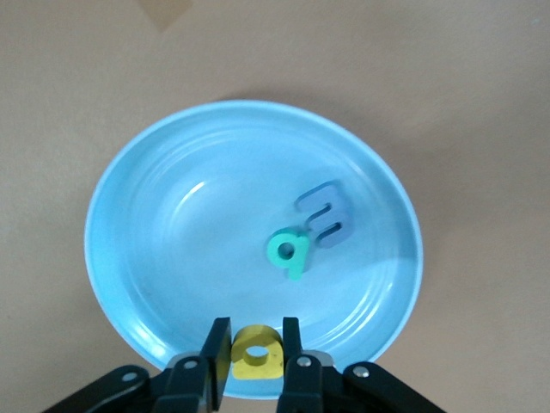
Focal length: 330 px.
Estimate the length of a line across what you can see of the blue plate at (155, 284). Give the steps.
Actual span ~ 19.0 cm
Opposite edges: (84, 233), (420, 236)
Span in pixels = sqrt((420 - 84)**2 + (236 - 233)**2) = 336 px
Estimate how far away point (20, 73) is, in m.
0.186
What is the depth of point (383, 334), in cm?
20.9
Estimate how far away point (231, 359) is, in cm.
15.2
